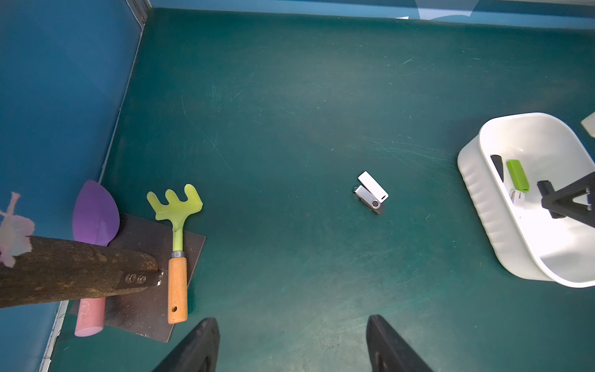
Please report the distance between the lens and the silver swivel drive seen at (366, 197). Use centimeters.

33.7

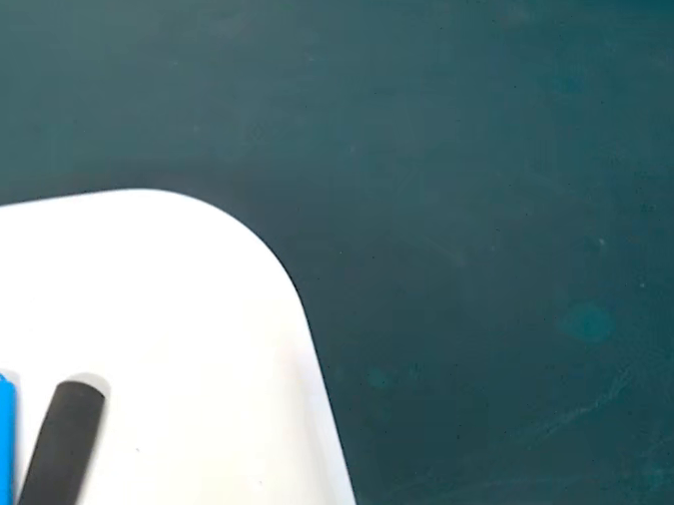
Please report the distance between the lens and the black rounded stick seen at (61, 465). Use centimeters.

21.8

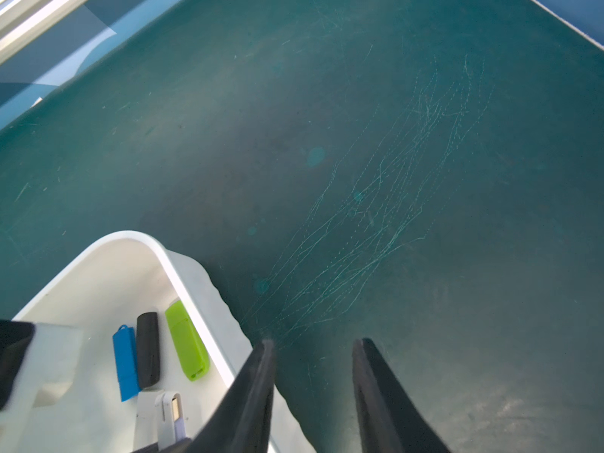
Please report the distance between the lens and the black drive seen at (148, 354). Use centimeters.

22.3

